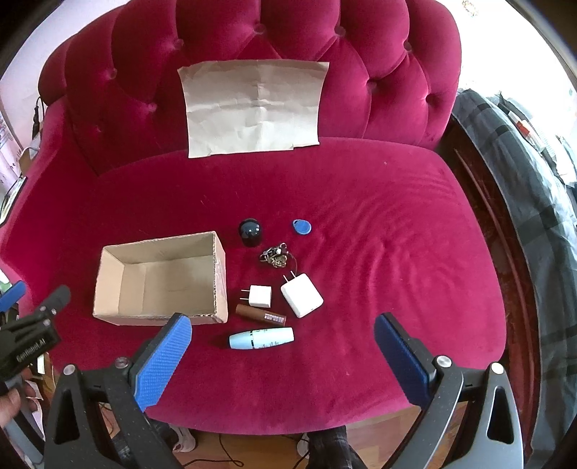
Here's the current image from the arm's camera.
The camera sees the light blue tube at pixel 261,338 at a depth of 28.8 cm.
The camera sees the blue key fob at pixel 301,227 at a depth of 37.1 cm.
The camera sees the brown tube at pixel 260,314 at a depth of 30.9 cm.
The camera sees the dark round cap at pixel 251,232 at a depth of 33.6 cm.
The camera sees the small white plug at pixel 260,296 at a depth of 31.3 cm.
The camera sees the larger white charger at pixel 302,295 at a depth of 31.0 cm.
